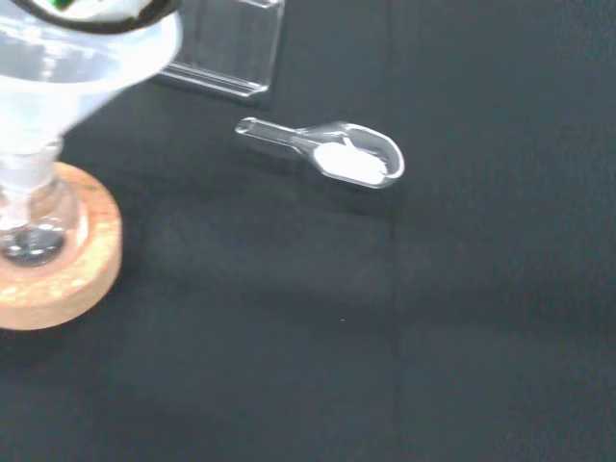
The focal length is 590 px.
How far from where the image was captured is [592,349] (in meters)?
0.366

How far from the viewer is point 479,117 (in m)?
0.442

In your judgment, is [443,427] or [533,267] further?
[533,267]

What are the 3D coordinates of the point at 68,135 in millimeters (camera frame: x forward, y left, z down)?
(335, 137, -55)

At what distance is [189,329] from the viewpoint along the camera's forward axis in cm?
30.0

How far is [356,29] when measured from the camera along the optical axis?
0.453 meters

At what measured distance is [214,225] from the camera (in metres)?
0.333

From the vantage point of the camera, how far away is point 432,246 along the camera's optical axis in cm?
37.0

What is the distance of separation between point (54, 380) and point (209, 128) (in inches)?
6.75

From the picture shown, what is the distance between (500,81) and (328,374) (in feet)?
0.956

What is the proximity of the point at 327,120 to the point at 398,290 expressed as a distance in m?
0.128

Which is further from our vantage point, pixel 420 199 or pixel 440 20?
pixel 440 20

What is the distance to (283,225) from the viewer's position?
0.346 metres

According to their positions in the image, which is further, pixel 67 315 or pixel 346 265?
pixel 346 265

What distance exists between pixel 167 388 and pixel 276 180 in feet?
0.460

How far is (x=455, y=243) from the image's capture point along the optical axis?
1.235 ft

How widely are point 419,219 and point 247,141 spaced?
0.394ft

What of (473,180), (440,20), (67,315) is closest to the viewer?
(67,315)

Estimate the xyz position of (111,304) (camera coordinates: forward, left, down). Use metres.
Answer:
(0.295, 0.100, 0.036)

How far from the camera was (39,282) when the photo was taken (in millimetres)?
261

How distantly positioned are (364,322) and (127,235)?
0.452ft

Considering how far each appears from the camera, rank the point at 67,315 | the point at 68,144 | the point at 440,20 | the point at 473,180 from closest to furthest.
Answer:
the point at 67,315 < the point at 68,144 < the point at 473,180 < the point at 440,20

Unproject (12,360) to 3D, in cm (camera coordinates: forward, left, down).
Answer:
(27.0, 13.5, 5.9)
